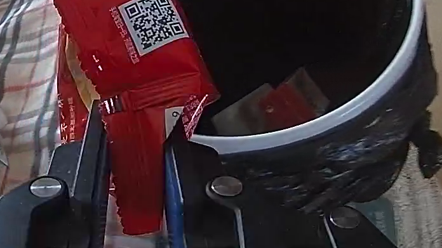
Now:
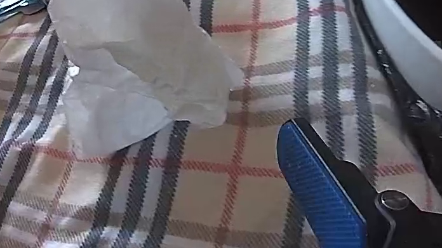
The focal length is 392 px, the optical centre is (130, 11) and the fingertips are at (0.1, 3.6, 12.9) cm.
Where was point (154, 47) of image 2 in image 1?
out of view
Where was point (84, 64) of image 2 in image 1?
out of view
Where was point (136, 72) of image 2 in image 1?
out of view
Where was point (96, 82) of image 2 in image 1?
out of view
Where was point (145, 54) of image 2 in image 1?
out of view
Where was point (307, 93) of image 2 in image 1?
[40, 130]
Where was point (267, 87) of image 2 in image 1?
[23, 127]
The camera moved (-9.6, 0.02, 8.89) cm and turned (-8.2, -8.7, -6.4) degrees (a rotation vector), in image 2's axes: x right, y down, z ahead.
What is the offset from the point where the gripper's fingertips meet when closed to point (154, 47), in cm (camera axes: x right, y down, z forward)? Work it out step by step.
In image 1: out of view, so can't triangulate
Depth by eye ≈ 13.6 cm
Right of the camera = (x − centre x) × depth / focal length = (154 − 130) × 13.6 / 392 = 0.8 cm
Down from the camera = (y − centre y) × depth / focal length = (47 − 11) × 13.6 / 392 = 1.2 cm
Offset = (right, down, depth) − fingertips = (0.8, 1.2, 13.6) − (0.1, 3.6, 12.9) = (0.7, -2.4, 0.7) cm
If I closed now, would that point be between the fingertips? no
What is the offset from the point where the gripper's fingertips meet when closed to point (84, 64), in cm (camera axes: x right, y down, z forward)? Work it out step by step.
In image 1: out of view, so can't triangulate
Depth by eye ≈ 14.0 cm
Right of the camera = (x − centre x) × depth / focal length = (84 − 130) × 14.0 / 392 = -1.6 cm
Down from the camera = (y − centre y) × depth / focal length = (64 − 11) × 14.0 / 392 = 1.9 cm
Offset = (right, down, depth) − fingertips = (-1.6, 1.9, 14.0) − (0.1, 3.6, 12.9) = (-1.7, -1.7, 1.1) cm
If I closed now, would that point be between the fingertips? maybe
